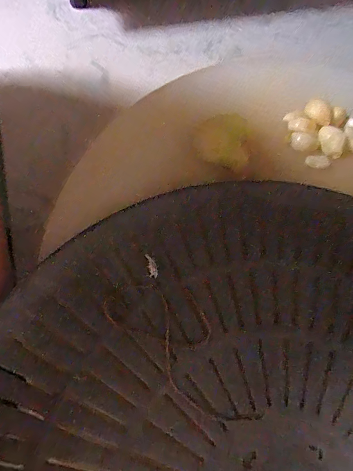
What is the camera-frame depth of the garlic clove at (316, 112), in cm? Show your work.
Edge pixels: (304, 112), (332, 112)
Real size across the view ≈ 2.4 cm
Size in the image = 332 - 304 = 28 px
Focal length ≈ 310 px
Distance = focal length × real size / size in the image = 310 × 2.4 / 28 = 26.6 cm
